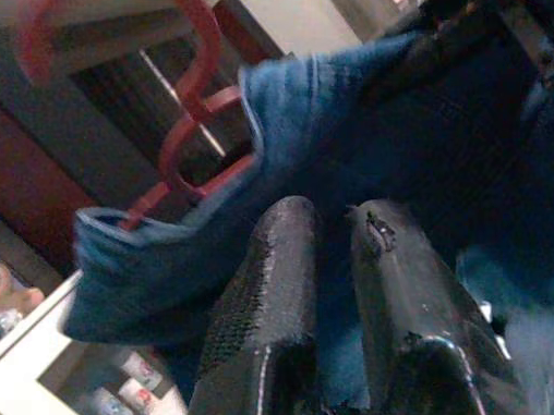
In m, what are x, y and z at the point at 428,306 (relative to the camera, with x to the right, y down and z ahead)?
(0.021, 0.014, 0.062)

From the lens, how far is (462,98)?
233 millimetres

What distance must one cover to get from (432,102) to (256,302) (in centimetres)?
20.0

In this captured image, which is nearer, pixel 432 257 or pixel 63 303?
pixel 432 257

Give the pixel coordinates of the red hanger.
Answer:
(179, 93)

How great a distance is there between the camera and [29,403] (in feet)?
2.40

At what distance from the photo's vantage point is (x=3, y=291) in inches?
41.03

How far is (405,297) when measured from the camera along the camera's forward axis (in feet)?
0.21

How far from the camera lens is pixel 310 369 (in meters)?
0.06

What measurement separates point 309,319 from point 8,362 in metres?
0.83

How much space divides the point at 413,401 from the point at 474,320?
0.56 inches

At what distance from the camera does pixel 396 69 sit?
208 mm

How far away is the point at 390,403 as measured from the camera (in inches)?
2.50

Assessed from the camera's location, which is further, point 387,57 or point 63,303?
point 63,303

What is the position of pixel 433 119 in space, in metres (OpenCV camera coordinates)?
(0.085, -0.048, 0.235)

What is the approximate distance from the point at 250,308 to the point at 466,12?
0.19 metres

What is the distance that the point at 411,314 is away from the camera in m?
0.06
